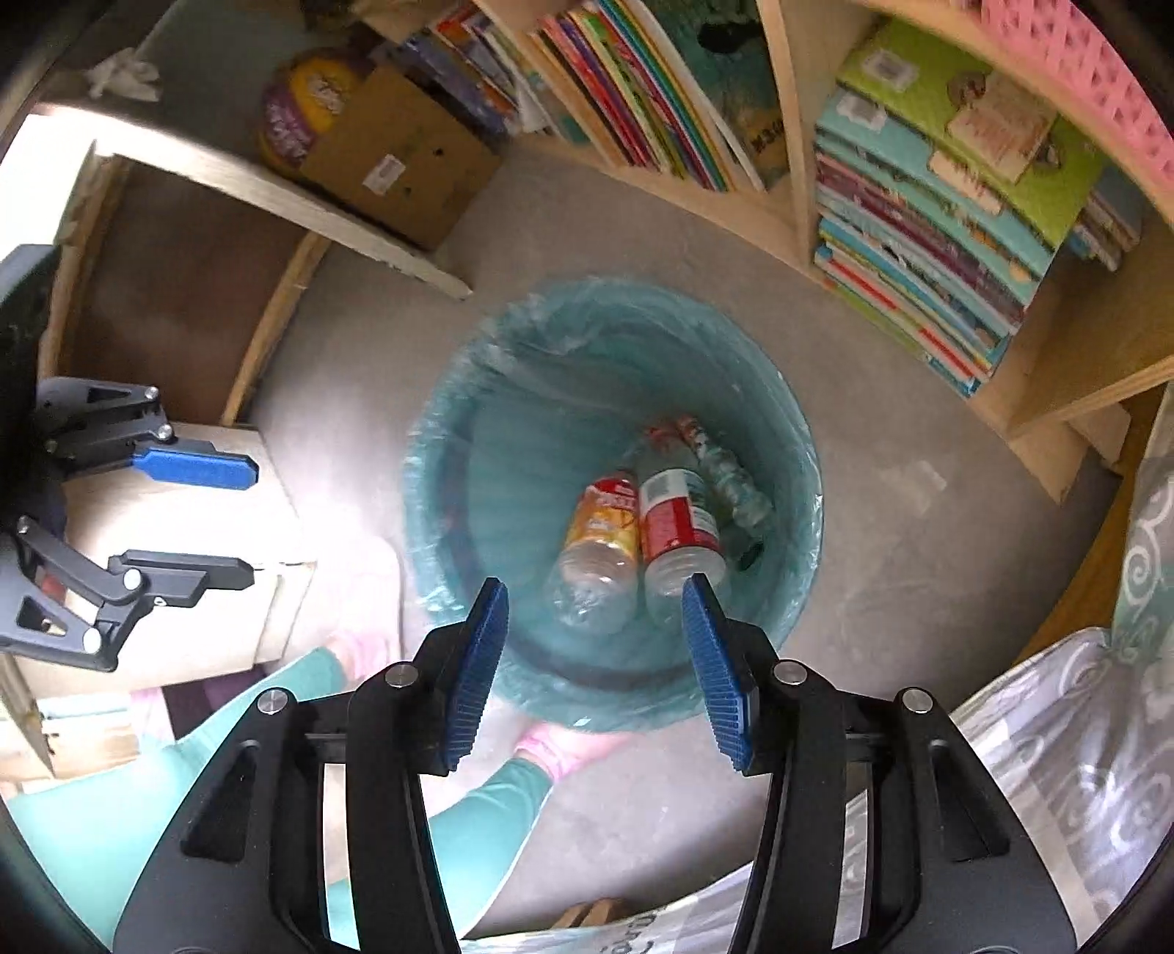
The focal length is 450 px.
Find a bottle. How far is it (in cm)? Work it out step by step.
Position in the image: (593, 584)
Edge pixels: (560, 552), (638, 552)
Apparent size = 638 - 560 = 78 px
Real size ≈ 6.0 cm
Distance = focal length * real size / apparent size = 450 * 6.0 / 78 = 34.6 cm
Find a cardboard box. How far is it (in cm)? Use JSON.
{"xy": [397, 160], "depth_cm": 48.6}
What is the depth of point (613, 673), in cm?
26.6
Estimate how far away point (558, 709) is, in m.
0.224
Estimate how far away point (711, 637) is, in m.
0.091
